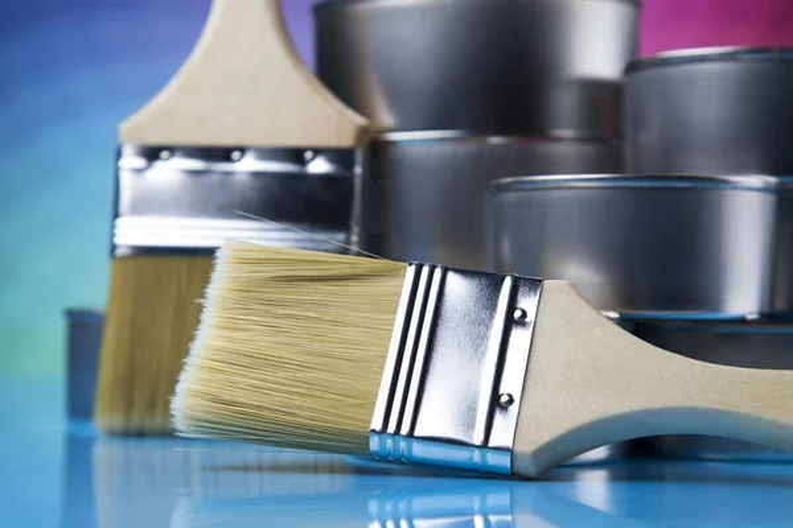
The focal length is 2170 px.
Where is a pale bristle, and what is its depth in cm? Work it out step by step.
Position in the image: (288, 347)
Endpoints: (188, 434), (399, 263)
Span in the image = sqrt((399 - 188)**2 + (434 - 263)**2) = 272 px
True span ~ 7.5 cm
Distance = focal length * true span / span in the image = 2170 * 7.5 / 272 = 59.8 cm
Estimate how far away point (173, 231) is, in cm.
68.3
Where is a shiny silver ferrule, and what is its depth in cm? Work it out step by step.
Position in the image: (234, 199)
Endpoints: (115, 205), (356, 192)
Span in the image = sqrt((356 - 115)**2 + (205 - 192)**2) = 241 px
True span ~ 7.7 cm
Distance = focal length * true span / span in the image = 2170 * 7.7 / 241 = 69.3 cm
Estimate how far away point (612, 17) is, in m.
0.74
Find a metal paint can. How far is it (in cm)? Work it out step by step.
Position in the image: (644, 240)
Endpoints: (493, 225), (771, 254)
Span in the image = sqrt((771 - 493)**2 + (254 - 225)**2) = 280 px
True span ~ 8.2 cm
Distance = focal length * true span / span in the image = 2170 * 8.2 / 280 = 63.5 cm
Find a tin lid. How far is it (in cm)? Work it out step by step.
Position in the image: (636, 182)
Endpoints: (493, 182), (779, 185)
Span in the image = sqrt((779 - 493)**2 + (185 - 182)**2) = 286 px
True span ~ 8.4 cm
Distance = focal length * true span / span in the image = 2170 * 8.4 / 286 = 63.7 cm
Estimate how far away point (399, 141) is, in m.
0.72
